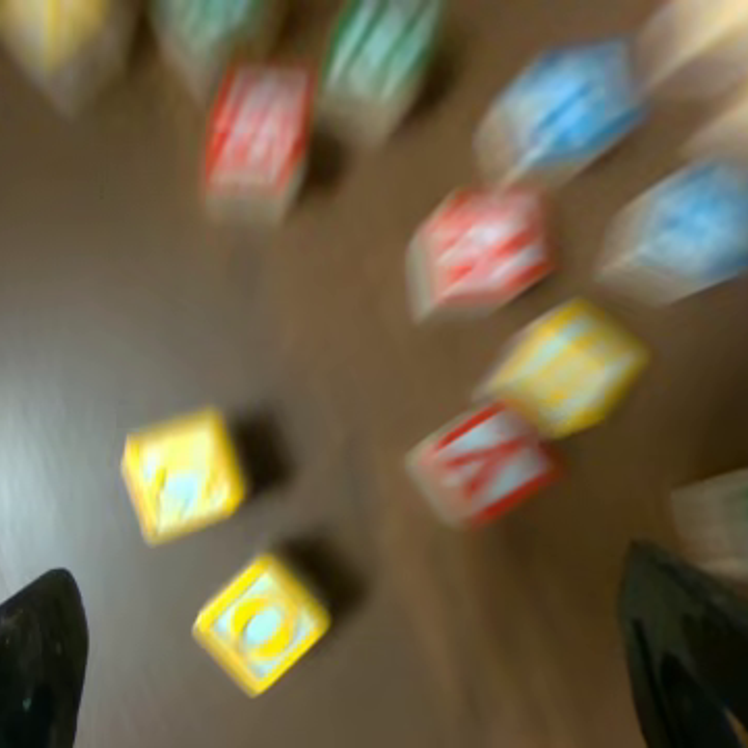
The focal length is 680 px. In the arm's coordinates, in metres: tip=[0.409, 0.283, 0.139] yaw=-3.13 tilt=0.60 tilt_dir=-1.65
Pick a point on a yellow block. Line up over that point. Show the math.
Yellow block: pixel (262, 622)
Going straight down, the gripper lands at: (308, 538)
Offset right in the image: about -0.013 m
Offset up in the image: about -0.023 m
Image right, in the arm's axes = (cos(yaw), sin(yaw)) = (cos(-3.13), sin(-3.13)) = (-1.000, -0.012)
Image up, in the arm's axes = (-sin(yaw), cos(yaw)) = (0.012, -1.000)
Move = offset right * image right + offset up * image up = -0.013 * (-1.000, -0.012) + (-0.023) * (0.012, -1.000) = (0.013, 0.023) m
Goal = tip + move = (0.409, 0.283) + (0.013, 0.023) = (0.422, 0.306) m
Length of the move = sqrt(0.013^2 + 0.023^2) = 0.026 m
Lined up to begin with (within 0.02 m)? 0.026 >= 0.02, so no
